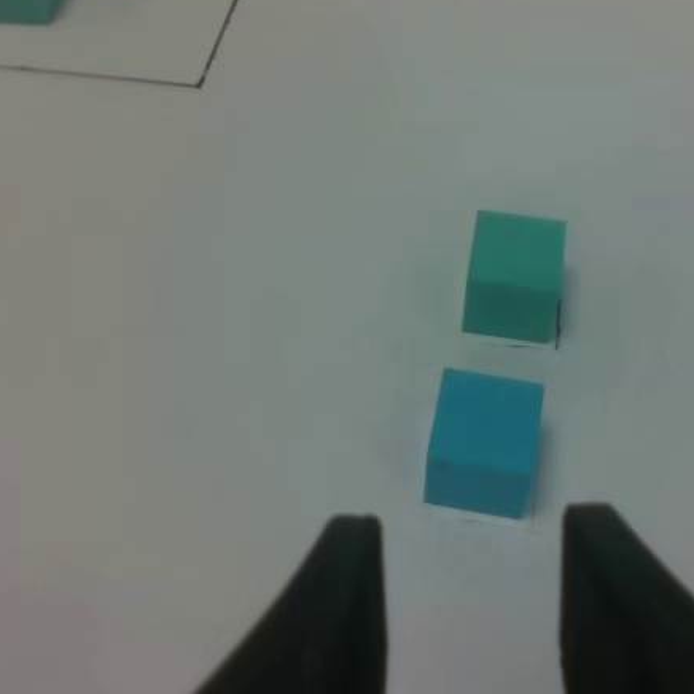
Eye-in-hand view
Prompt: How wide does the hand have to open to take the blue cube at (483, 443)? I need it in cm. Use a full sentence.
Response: To grasp the blue cube at (483, 443), the gripper must open about 4.1 cm.

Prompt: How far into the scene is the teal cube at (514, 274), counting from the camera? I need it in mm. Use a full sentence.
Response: The z-distance from the camera to the teal cube at (514, 274) is 414 mm.

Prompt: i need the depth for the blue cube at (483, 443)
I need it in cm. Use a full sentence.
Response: The distance from the camera to the blue cube at (483, 443) is 36.3 cm.

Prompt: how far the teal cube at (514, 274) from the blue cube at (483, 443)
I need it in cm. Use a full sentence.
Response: The real-world distance between the teal cube at (514, 274) and the blue cube at (483, 443) is approximately 8.4 cm.

